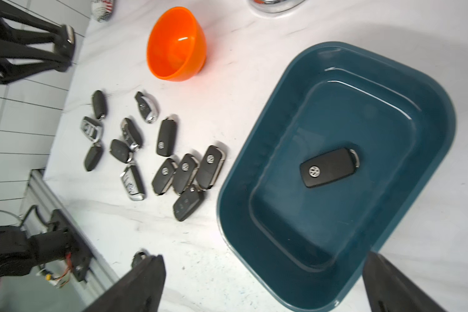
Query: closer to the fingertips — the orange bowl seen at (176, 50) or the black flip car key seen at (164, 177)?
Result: The black flip car key.
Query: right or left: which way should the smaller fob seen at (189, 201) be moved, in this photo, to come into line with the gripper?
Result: Right.
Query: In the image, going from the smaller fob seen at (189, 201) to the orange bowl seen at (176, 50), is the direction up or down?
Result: Up.
